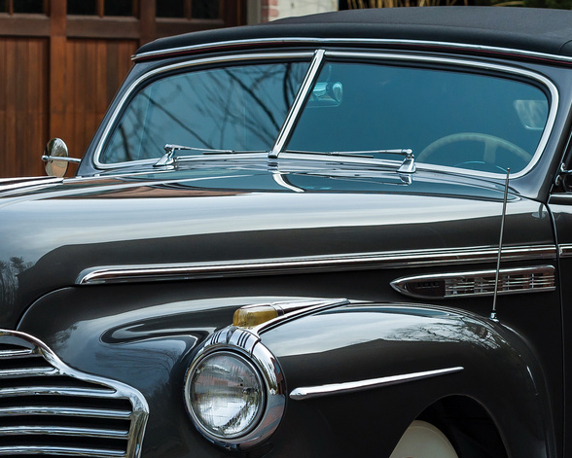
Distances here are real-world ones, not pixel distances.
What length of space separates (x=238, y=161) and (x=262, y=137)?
17 cm

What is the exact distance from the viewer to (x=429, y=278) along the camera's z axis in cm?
455

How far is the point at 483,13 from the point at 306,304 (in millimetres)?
1925

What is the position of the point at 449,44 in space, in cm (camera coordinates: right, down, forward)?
(50, -57, 536)

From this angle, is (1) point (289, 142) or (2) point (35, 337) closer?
(2) point (35, 337)

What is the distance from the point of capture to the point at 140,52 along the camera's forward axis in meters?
6.12

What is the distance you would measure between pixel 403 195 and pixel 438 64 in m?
0.74

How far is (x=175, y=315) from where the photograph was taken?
13.4 ft

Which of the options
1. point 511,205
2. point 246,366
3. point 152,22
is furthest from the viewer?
point 152,22

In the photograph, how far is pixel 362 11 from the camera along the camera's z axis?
5820 mm

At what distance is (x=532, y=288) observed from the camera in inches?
190

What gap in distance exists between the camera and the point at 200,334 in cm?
401

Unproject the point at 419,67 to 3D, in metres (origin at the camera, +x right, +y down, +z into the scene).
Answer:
(0.41, -0.50, 5.37)

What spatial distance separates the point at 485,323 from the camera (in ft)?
14.9

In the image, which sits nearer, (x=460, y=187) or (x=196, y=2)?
(x=460, y=187)

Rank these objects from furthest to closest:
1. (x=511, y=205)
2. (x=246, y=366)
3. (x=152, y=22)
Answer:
(x=152, y=22), (x=511, y=205), (x=246, y=366)

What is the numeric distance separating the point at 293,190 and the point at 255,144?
2.34 ft

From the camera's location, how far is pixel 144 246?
13.7 ft

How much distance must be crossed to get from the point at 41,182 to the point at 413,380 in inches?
50.4

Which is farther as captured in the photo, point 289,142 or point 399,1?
point 399,1

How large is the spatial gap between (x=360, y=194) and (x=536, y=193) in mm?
607

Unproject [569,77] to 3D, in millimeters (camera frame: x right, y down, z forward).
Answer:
(856, -457, 5258)

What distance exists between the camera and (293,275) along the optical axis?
433 centimetres
